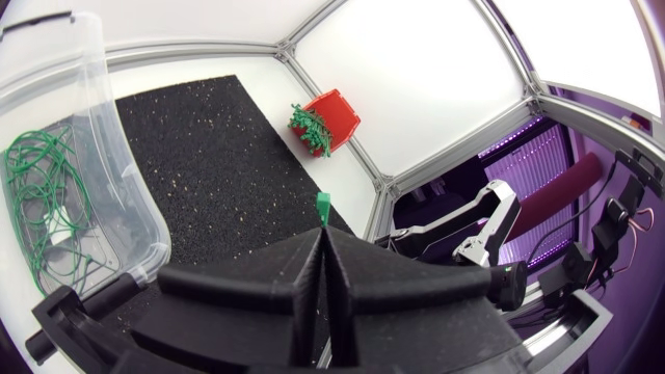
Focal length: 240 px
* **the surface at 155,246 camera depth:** 0.120 m.
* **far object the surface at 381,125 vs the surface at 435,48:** The surface at 381,125.
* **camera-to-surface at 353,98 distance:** 0.870 m.
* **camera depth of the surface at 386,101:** 0.832 m.
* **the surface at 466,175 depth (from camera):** 1.736 m.
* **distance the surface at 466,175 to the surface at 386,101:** 1.364 m.
